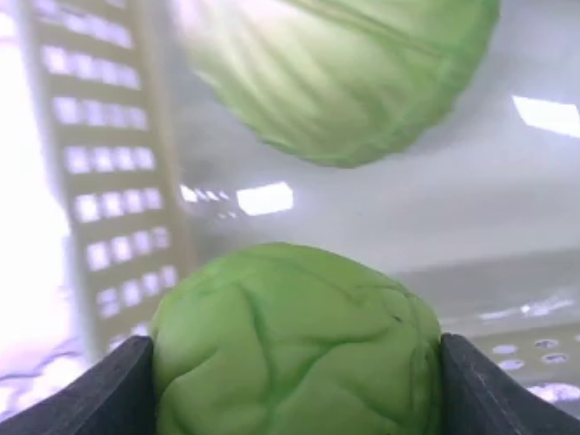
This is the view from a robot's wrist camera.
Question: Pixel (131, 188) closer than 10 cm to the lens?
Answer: nope

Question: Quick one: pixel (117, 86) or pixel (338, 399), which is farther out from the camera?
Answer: pixel (117, 86)

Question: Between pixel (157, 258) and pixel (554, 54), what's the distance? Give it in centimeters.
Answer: 16.3

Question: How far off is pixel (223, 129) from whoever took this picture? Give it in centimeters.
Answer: 27.1

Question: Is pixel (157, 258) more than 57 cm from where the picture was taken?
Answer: nope

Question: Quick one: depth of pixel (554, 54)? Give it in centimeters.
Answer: 24.8

